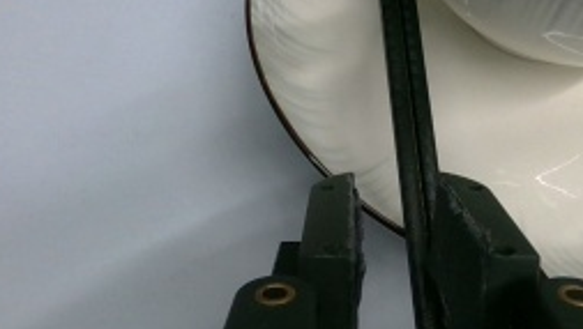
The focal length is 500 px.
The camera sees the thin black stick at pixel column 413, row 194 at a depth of 0.104 m.
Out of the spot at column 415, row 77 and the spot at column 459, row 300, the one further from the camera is the spot at column 415, row 77.
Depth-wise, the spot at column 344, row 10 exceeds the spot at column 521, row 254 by 0.114 m.
